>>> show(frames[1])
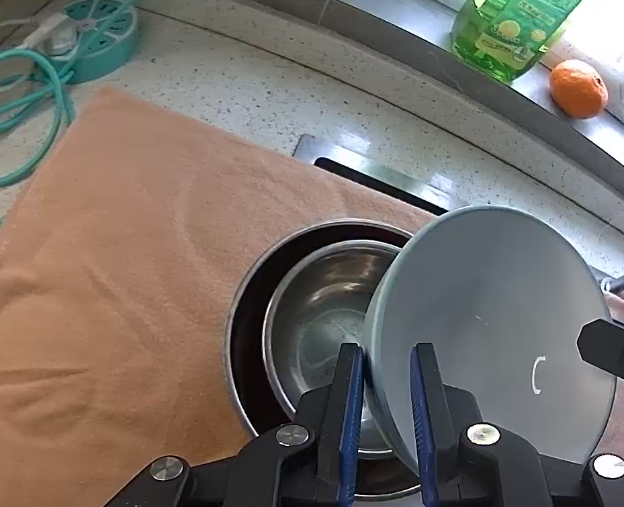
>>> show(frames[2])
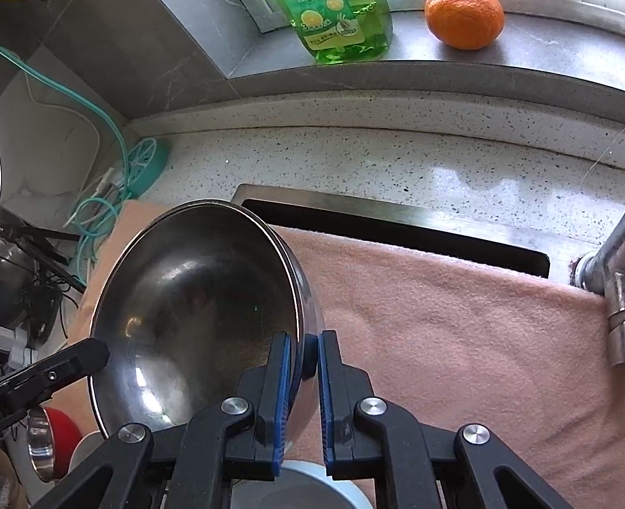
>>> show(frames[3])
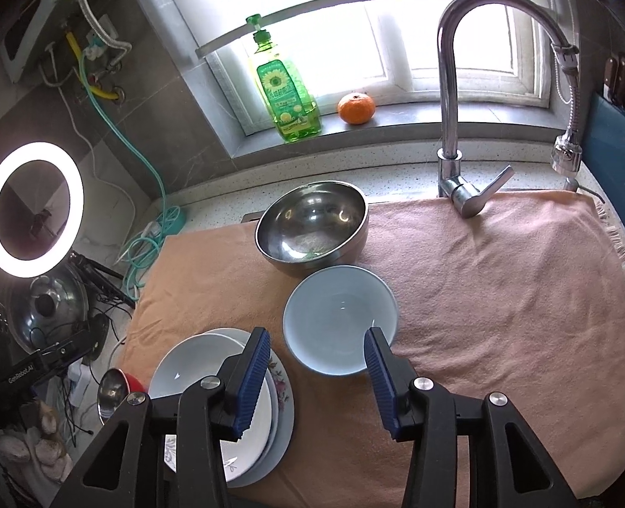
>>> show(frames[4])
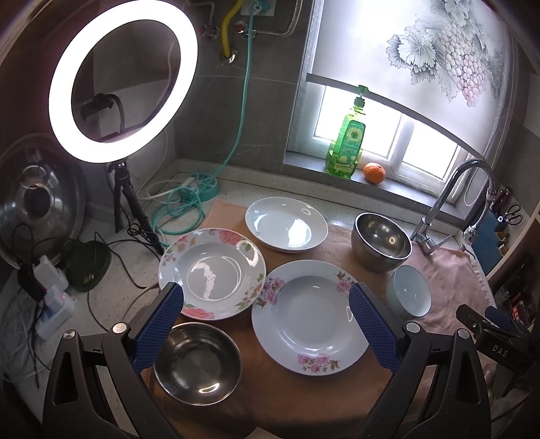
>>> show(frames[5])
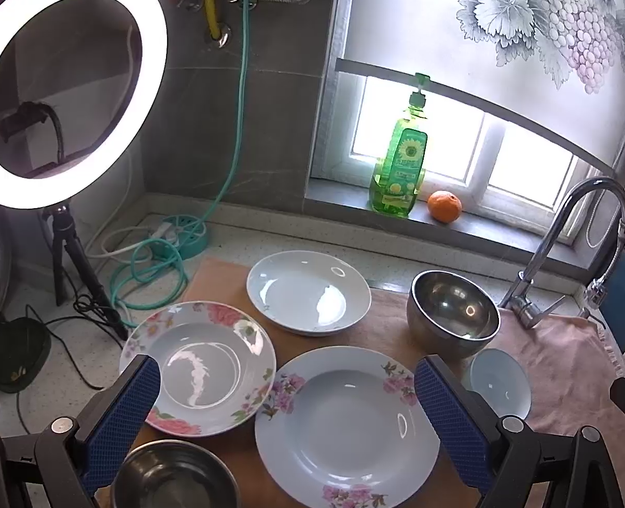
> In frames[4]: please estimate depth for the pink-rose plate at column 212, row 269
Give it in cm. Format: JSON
{"result_cm": 35.3}
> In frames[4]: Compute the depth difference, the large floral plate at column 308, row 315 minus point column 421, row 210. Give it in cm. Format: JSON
{"result_cm": -28.2}
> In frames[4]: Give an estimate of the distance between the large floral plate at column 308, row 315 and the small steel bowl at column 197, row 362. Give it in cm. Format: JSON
{"result_cm": 18.8}
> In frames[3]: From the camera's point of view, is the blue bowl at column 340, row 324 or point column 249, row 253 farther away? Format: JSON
{"result": "point column 249, row 253"}
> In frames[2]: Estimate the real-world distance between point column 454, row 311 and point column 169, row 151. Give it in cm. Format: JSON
{"result_cm": 52.6}
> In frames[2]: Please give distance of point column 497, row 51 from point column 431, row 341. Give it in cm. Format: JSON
{"result_cm": 25.9}
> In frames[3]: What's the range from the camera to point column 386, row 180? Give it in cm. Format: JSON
{"result_cm": 47.2}
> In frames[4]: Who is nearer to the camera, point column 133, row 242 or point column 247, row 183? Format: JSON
{"result": "point column 133, row 242"}
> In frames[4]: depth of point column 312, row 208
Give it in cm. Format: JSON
{"result_cm": 49.3}
